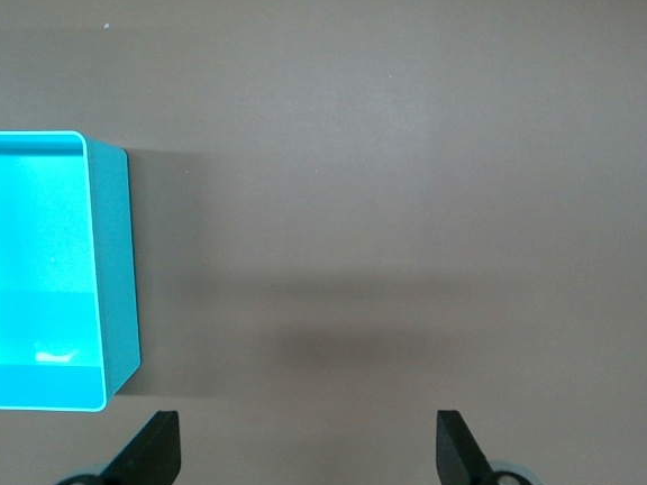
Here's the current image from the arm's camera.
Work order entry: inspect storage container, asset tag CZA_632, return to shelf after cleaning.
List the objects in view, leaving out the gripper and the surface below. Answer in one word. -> Bin
What's the spatial distance between the turquoise bin near (115,271) and pixel (611,39), in metres? -> Estimated: 0.65 metres.
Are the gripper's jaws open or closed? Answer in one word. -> Open
Estimate the distance from the camera to pixel (25,94). (in metres) -> It's 0.57 metres away.
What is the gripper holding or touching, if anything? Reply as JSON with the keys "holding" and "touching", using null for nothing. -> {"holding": null, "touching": null}
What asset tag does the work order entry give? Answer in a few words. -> CZA_632
